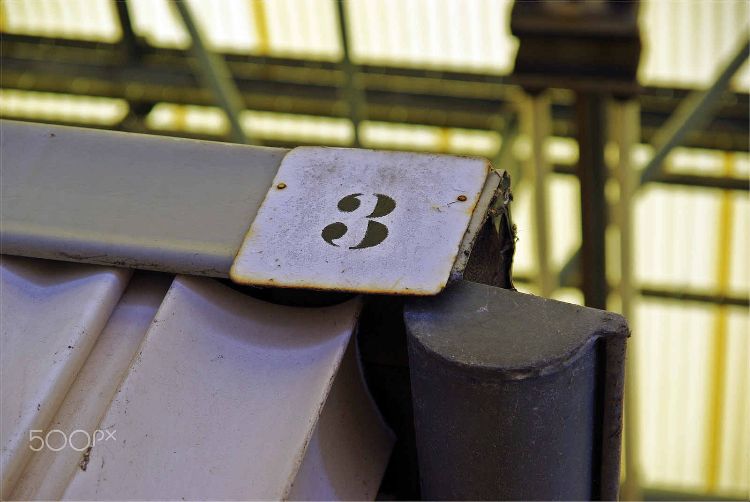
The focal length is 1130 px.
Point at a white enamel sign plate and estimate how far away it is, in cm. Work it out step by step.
Pixel: (361, 221)
Opposite edges: (242, 246), (478, 199)
Size in pixels = sqrt((478 - 242)**2 + (246 - 199)**2) = 241 px
Real size ~ 14.5 cm
Depth = focal length * real size / size in pixels = 1130 * 14.5 / 241 = 68.0 cm
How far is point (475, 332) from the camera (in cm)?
62.7
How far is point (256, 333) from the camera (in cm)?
69.5
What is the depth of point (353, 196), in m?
0.698
